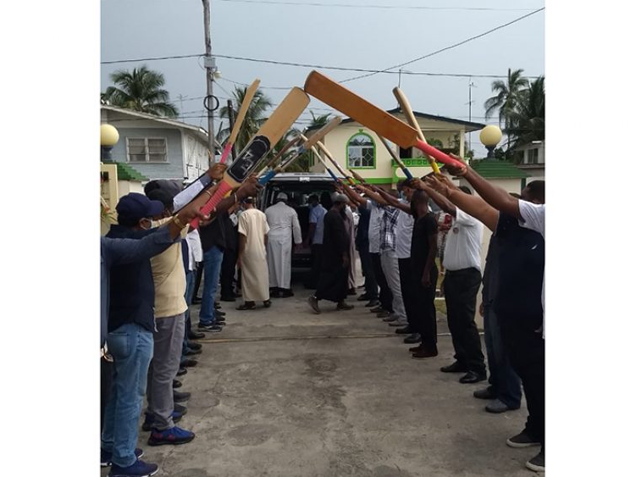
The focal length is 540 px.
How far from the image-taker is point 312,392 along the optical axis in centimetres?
475

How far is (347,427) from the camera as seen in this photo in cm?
401

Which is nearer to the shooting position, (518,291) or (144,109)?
(518,291)

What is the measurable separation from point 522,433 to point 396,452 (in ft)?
2.87

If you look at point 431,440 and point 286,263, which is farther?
point 286,263

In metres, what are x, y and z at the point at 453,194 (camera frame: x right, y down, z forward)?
(0.80, -0.26, 3.18)

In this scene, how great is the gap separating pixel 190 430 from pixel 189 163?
2492cm

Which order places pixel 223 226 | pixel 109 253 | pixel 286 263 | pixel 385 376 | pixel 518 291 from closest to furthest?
pixel 109 253 → pixel 518 291 → pixel 385 376 → pixel 223 226 → pixel 286 263

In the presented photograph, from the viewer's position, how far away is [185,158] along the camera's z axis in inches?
1050

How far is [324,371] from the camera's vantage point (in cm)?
531

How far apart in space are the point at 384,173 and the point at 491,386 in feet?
75.7

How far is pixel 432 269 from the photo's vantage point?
18.4 ft

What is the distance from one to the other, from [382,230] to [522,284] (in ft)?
12.4

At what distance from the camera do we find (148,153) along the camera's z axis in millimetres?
25804

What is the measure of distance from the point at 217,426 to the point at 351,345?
2.47 m

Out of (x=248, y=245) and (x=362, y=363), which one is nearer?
(x=362, y=363)

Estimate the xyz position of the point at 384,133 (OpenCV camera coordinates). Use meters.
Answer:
(0.39, -0.62, 3.19)

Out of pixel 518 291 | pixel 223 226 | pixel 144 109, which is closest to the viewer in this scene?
pixel 518 291

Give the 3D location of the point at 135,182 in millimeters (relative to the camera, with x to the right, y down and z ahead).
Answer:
(-3005, -923, 8995)

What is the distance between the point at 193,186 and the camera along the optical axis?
3767 mm

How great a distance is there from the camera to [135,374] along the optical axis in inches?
123

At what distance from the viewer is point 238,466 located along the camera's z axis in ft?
11.3

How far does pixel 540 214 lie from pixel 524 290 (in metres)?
0.63
